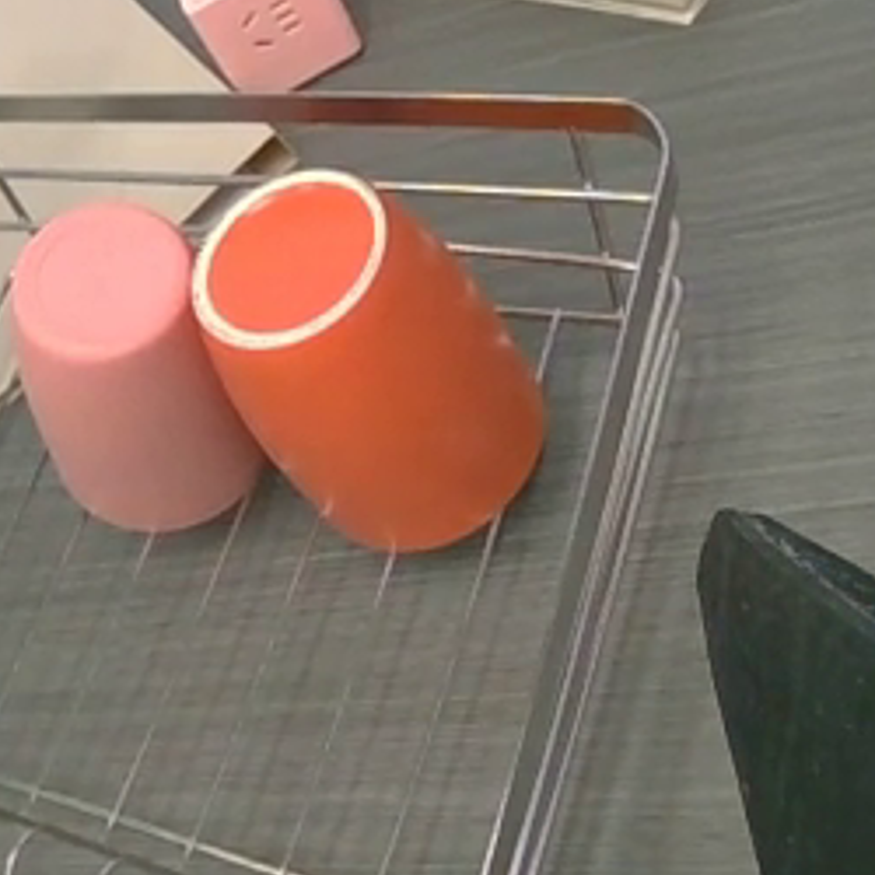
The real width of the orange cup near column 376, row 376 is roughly 0.075 m.
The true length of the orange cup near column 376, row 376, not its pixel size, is 0.120 m.
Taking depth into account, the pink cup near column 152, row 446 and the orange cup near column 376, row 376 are 0.090 m apart.
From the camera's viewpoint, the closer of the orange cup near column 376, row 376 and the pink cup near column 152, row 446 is the orange cup.
